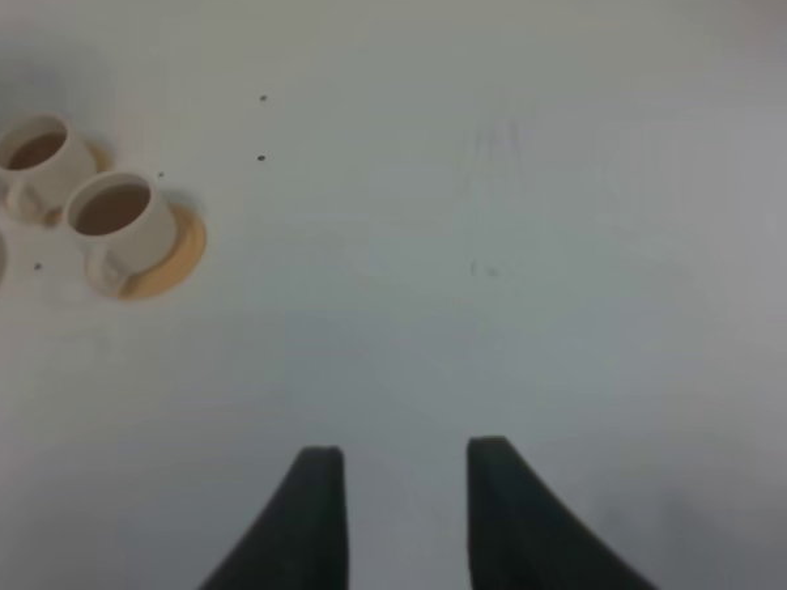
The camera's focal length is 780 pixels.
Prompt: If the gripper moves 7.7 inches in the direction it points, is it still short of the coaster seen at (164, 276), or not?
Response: yep

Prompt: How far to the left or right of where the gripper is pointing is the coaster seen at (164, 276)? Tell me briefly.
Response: 4.9 inches to the left to line up with the coaster seen at (164, 276).

